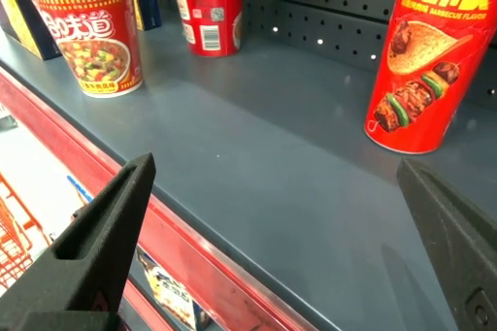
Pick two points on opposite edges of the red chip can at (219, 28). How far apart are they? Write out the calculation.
Physical span: about 6.4 cm
Edges: (183, 28), (241, 28)
Span in pixels = 241 - 183 = 58 px
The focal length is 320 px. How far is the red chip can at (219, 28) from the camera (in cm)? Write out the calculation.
Distance from the camera = focal length * physical span / span in pixels = 320 * 6.4 / 58 = 35.3 cm
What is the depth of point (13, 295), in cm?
6.6
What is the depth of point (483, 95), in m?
0.301
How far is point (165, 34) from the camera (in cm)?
41.5
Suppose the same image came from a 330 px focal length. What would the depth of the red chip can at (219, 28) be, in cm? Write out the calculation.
Distance from the camera = focal length * physical span / span in pixels = 330 * 6.4 / 58 = 36.4 cm
